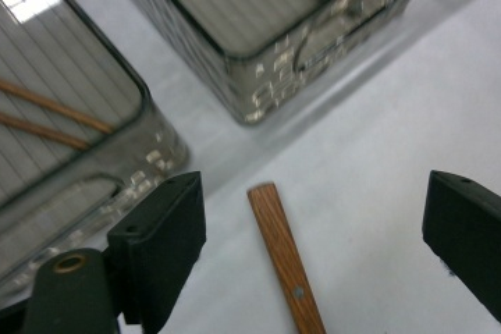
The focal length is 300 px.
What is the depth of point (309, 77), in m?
0.18
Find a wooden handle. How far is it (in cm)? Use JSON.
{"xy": [284, 256], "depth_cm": 16.3}
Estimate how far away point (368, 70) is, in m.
0.21
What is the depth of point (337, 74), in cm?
20.3
